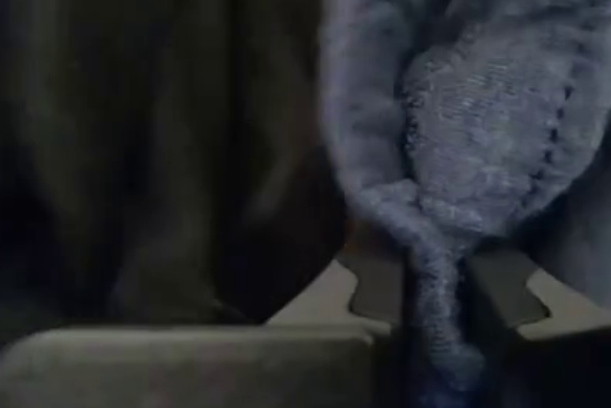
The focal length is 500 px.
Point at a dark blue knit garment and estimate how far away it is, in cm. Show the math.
Position in the image: (472, 39)
Opposite edges: (331, 151), (594, 151)
Apparent size = 594 - 331 = 263 px
Actual size ≈ 5.0 cm
Distance from the camera = focal length * actual size / apparent size = 500 * 5.0 / 263 = 9.5 cm
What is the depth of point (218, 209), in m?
0.127
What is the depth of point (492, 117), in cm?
8.9
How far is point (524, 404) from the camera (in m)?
0.057
